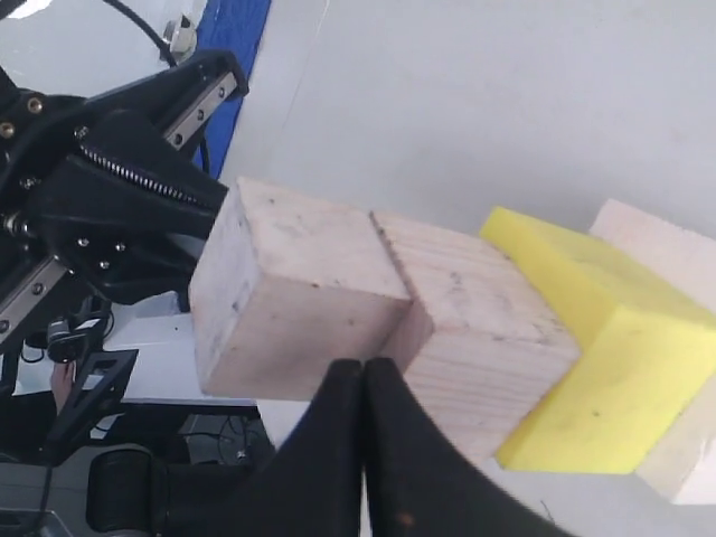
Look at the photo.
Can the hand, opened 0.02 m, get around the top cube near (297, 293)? No
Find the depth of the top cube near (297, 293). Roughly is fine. It's 5 in away.
